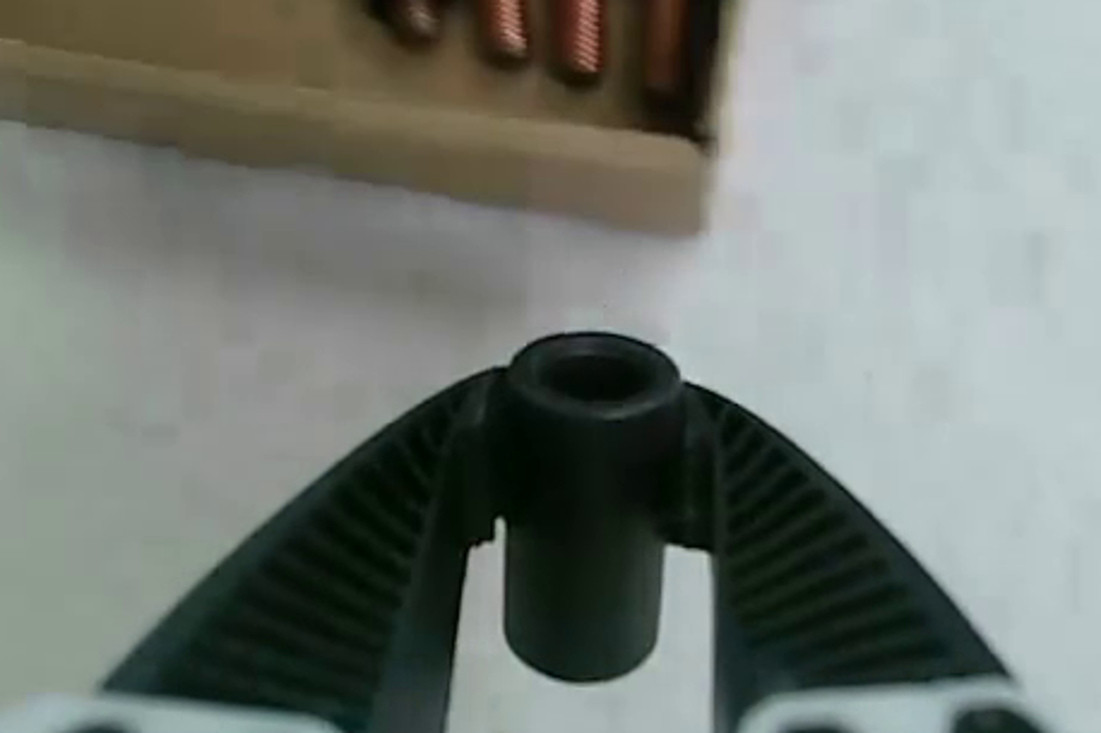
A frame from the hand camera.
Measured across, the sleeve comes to 2 centimetres.
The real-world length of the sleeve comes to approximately 4 centimetres.
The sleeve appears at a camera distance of 12 centimetres.
